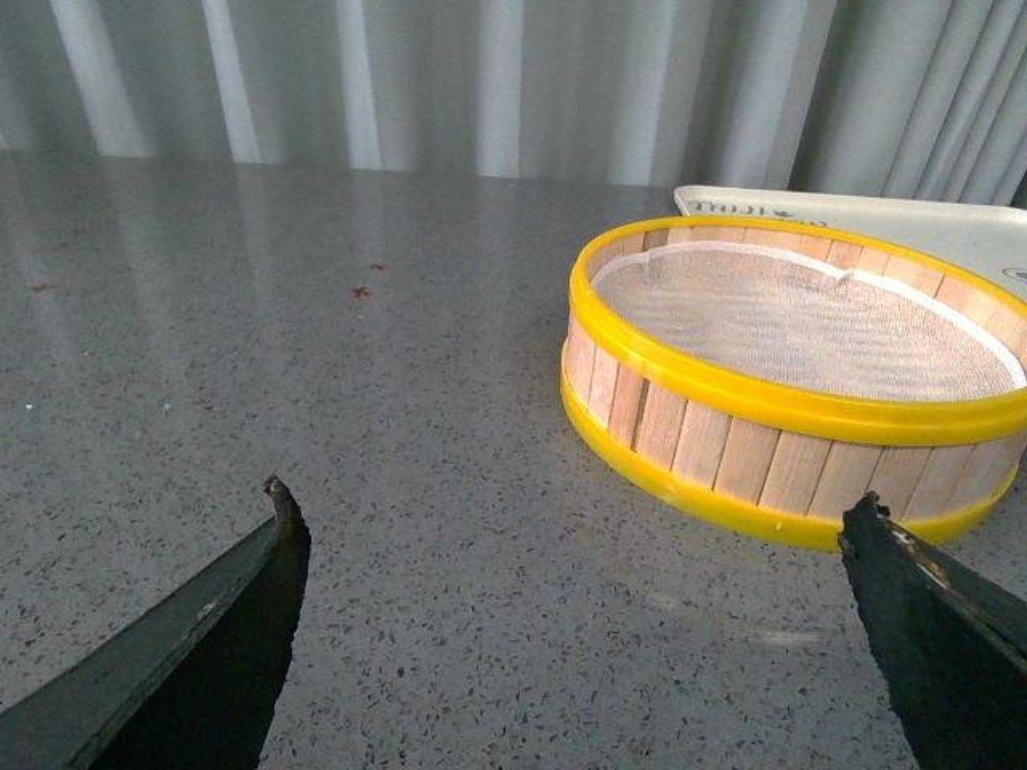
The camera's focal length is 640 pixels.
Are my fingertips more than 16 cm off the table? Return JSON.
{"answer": false}

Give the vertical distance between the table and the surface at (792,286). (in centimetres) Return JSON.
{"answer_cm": 3.4}

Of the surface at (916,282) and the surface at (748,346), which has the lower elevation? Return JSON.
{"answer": "surface at (748,346)"}

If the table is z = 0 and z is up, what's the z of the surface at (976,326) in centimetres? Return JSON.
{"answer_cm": 4.5}

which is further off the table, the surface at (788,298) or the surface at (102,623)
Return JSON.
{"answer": "surface at (788,298)"}

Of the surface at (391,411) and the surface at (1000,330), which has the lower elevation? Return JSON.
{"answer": "surface at (391,411)"}

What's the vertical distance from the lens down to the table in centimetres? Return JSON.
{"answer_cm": 17.6}

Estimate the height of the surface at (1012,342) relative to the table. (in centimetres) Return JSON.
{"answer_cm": 4.9}

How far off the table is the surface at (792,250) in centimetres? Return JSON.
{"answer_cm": 5.3}

